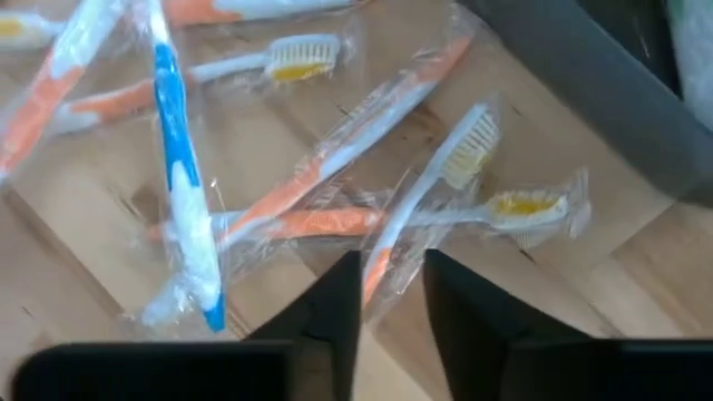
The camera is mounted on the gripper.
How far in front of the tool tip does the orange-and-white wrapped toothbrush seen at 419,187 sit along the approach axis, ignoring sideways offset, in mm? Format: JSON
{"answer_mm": 43}
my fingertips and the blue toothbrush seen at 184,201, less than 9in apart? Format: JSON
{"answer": true}
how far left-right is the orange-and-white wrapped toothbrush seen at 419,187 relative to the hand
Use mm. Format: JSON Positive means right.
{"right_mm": 12}
